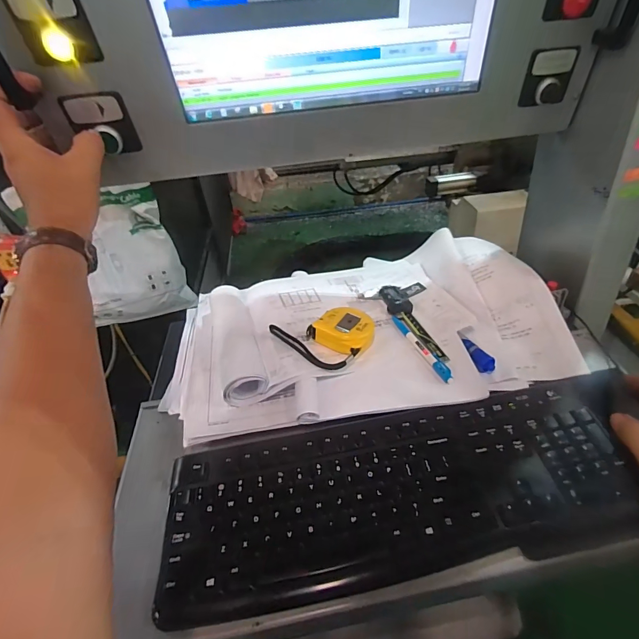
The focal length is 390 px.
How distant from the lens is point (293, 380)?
1.488ft

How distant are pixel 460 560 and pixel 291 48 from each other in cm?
51.6

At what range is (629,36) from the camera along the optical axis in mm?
404

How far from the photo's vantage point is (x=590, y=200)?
48.9cm

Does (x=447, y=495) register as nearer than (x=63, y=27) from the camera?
Yes

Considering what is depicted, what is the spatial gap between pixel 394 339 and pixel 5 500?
1.276 ft

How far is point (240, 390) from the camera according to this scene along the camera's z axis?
0.462 meters

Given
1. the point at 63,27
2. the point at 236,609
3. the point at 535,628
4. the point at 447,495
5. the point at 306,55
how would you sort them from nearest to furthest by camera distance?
the point at 236,609, the point at 447,495, the point at 63,27, the point at 306,55, the point at 535,628

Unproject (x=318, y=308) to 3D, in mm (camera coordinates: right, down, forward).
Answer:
(0, -14, 559)

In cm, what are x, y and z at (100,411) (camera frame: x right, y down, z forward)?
(-17.0, 7.3, 31.5)

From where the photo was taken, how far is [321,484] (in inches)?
14.32

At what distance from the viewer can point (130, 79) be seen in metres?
0.422

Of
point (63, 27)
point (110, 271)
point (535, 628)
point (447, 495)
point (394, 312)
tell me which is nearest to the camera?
point (447, 495)

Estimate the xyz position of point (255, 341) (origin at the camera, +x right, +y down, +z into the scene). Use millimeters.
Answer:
(-80, 30, 504)

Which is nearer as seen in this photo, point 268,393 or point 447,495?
point 447,495

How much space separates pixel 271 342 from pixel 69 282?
219 mm

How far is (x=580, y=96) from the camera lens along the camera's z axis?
0.484 m

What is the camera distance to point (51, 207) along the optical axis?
38.6 cm

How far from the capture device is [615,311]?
120.3 cm

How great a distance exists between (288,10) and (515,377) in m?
0.460

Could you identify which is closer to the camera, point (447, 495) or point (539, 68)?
point (447, 495)

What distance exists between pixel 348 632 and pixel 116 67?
129.0 cm

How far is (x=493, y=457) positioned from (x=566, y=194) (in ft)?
1.306
